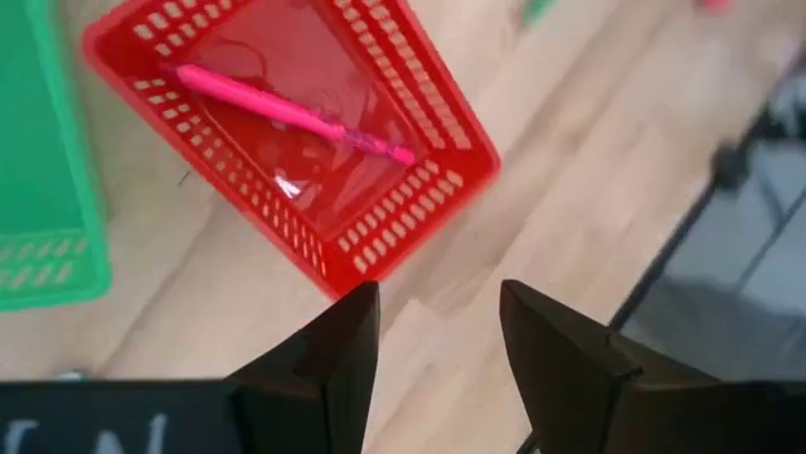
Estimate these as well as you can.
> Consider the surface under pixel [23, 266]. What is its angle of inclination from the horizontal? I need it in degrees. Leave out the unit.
84
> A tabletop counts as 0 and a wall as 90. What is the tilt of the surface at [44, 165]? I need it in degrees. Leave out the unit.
2
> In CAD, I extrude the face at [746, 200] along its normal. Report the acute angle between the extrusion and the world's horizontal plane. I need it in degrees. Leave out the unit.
90
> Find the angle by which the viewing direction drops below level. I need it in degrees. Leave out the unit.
63
